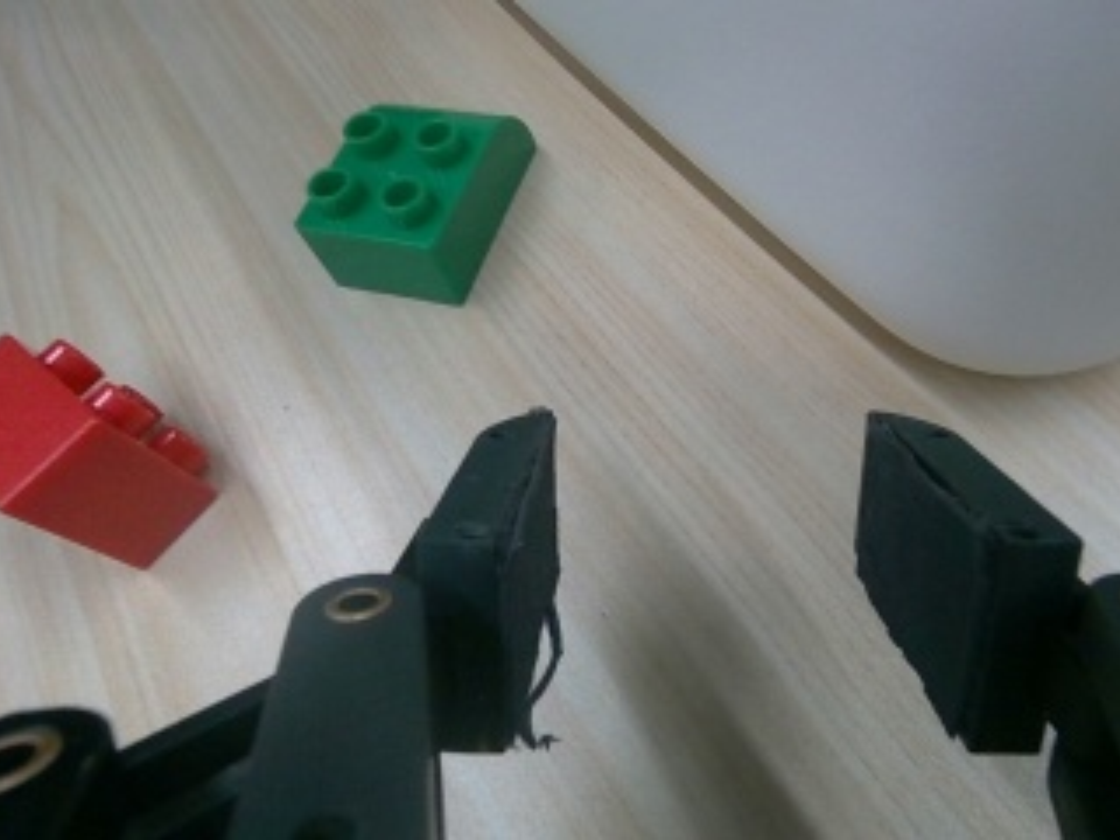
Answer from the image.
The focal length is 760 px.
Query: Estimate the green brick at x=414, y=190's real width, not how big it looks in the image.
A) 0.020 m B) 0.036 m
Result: B
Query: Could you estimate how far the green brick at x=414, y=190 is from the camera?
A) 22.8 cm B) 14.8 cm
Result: B
